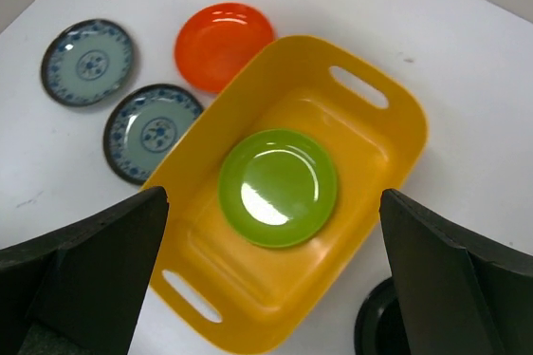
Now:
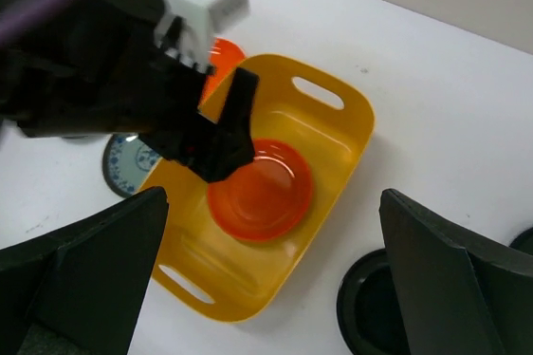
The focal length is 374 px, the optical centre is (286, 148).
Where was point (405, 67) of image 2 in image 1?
[457, 62]
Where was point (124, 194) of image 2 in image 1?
[126, 177]
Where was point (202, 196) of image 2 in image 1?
[213, 189]
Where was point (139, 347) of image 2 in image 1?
[134, 349]
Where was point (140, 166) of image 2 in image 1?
[146, 146]
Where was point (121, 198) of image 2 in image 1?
[123, 181]
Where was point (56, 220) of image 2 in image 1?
[50, 197]
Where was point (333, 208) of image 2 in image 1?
[360, 218]
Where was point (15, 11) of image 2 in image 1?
moved
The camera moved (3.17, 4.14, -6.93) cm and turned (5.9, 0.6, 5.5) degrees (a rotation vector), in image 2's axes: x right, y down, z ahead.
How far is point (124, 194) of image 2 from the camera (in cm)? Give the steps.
Match in image 1: (126, 177)
Lens distortion: small
Corrected for the turn = (126, 177) rotated by (-5.9, -0.6, -5.5) degrees = (124, 232)
Disparity in y = 232 − 194 = 38 px
Pixels from centre = 232 − 148 = 84 px
Depth = (focal length × move down − pixels from centre × move ahead) ÷ disparity = (374 × 4.14 − 84 × (-6.93)) ÷ 38 = (1548.36 − (-582.12)) ÷ 38 = 2130.48 ÷ 38 = 56.1 cm
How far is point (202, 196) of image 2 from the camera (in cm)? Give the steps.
Match in image 1: (213, 189)
Lens distortion: small
Corrected for the turn = (213, 189) rotated by (-5.9, -0.6, -5.5) degrees = (214, 236)
Disparity in y = 236 − 196 = 40 px
Pixels from centre = 236 − 148 = 88 px
Depth = (focal length × move down − pixels from centre × move ahead) ÷ disparity = (374 × 4.14 − 88 × (-6.93)) ÷ 40 = (1548.36 − (-609.84)) ÷ 40 = 2158.2 ÷ 40 = 54.0 cm
